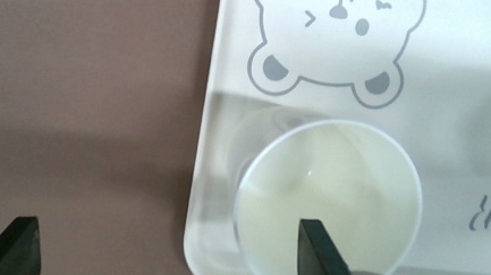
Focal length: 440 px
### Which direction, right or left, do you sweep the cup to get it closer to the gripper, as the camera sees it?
Left.

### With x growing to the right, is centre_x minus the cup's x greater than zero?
No.

